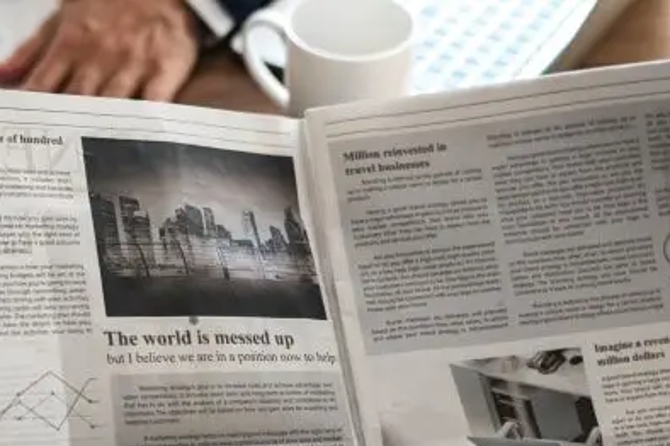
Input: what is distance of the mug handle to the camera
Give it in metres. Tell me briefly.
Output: About 1.26 m from the camera.
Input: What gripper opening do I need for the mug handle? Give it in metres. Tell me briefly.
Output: 0.03 m or so.
